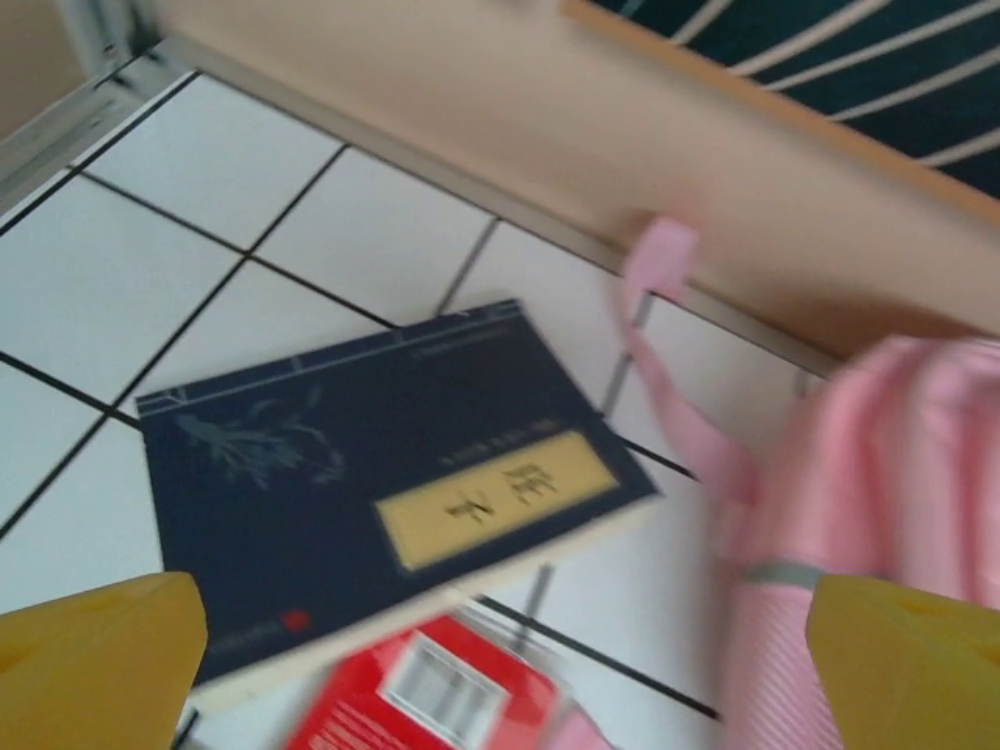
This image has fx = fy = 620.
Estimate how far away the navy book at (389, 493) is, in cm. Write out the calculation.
Real size ≈ 18.5 cm
Opposite edges: (161, 554), (614, 434)
Apparent size = √((614 - 161)² + (554 - 434)²) = 469 px
Distance from the camera = focal length · real size / apparent size = 620 · 18.5 / 469 = 24.5 cm
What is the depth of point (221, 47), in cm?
38.3
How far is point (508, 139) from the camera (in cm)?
35.6
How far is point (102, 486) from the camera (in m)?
0.248
